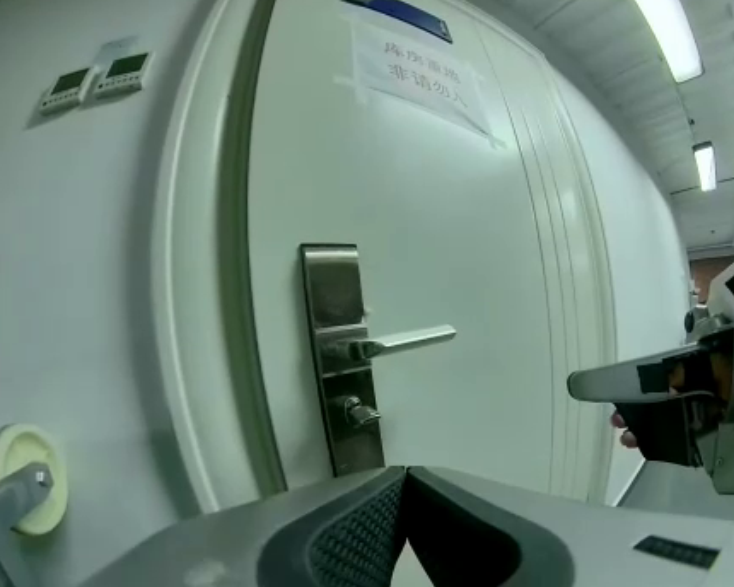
Not the pixel distance, the real one: how far is the surface at (521, 142) from the surface at (330, 133)?
roughly 19.7 inches

How far apart are the surface at (180, 191) and the surface at (606, 456) in real space, point to point?
roughly 49.5 inches

Could you check which is nearer to the camera, the surface at (330, 133) or the surface at (535, 340)?
the surface at (330, 133)

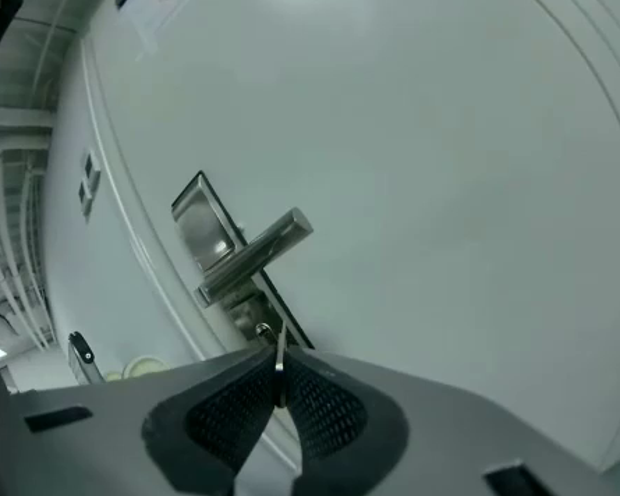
Not the pixel distance, the real one: how far is the surface at (354, 63) from the surface at (145, 75)?
roughly 12.9 inches

How far apart are the surface at (272, 146) and the surface at (349, 326) in real space, point to point?
roughly 7.7 inches

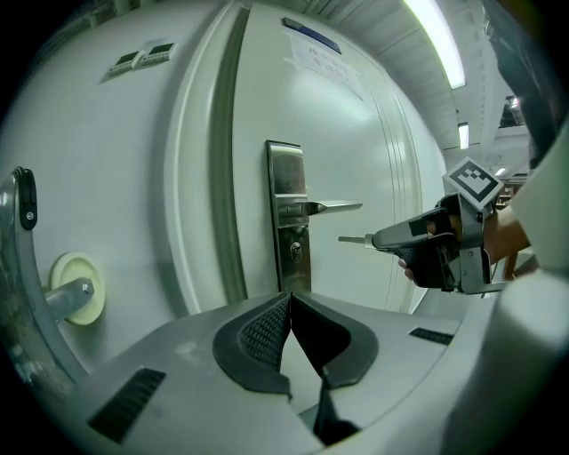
Not the pixel distance, the real one: how far is the surface at (343, 222) from the surface at (302, 238)?
roughly 4.9 inches

How far apart are the surface at (174, 315) and the surface at (266, 133) in real space, point to point?
roughly 14.4 inches

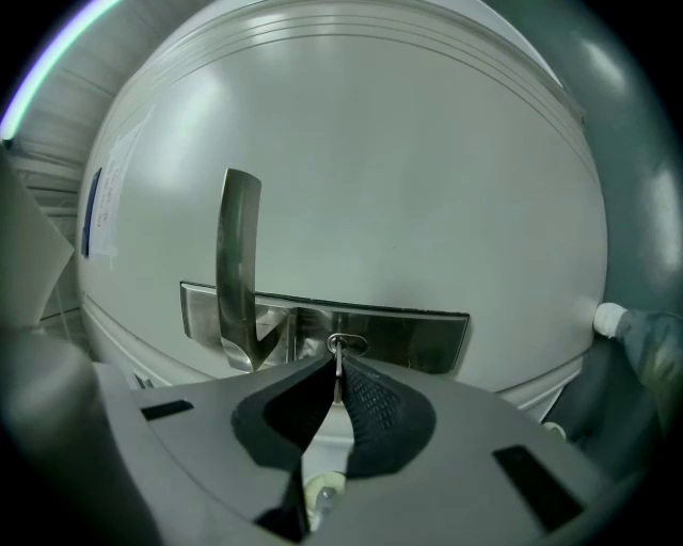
Not the pixel distance, the real one: how far is the surface at (375, 293) from the surface at (307, 280)?
roughly 2.5 inches

How far apart are the surface at (360, 197) and the surface at (282, 206) in real space, point to point?
roughly 2.9 inches

